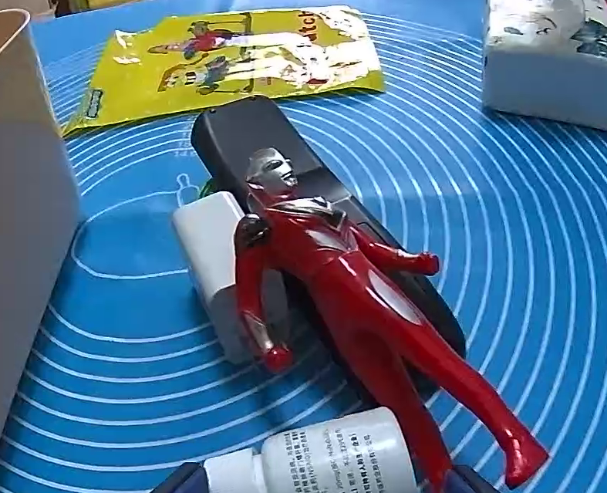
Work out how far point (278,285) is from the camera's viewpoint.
20.6 centimetres
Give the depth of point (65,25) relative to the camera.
53.2 centimetres
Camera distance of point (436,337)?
16.8 centimetres
